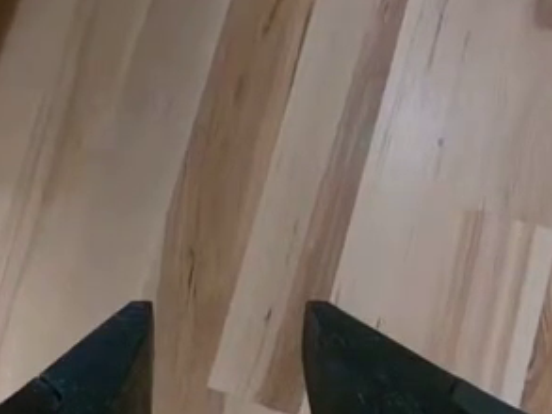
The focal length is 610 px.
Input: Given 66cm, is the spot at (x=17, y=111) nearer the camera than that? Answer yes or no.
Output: Yes.
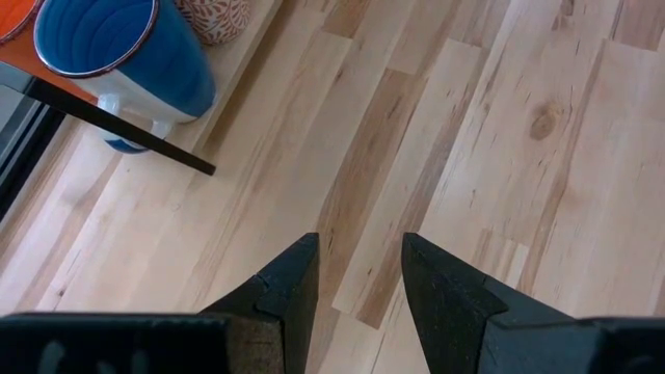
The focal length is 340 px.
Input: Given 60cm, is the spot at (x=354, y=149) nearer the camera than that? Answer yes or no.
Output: Yes.
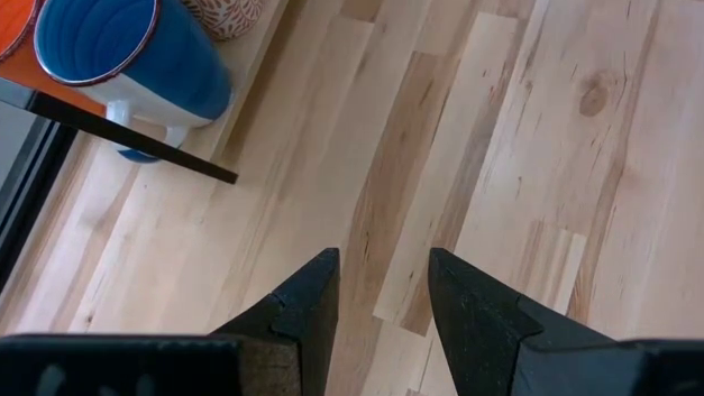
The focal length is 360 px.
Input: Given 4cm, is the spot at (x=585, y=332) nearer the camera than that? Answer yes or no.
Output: No.
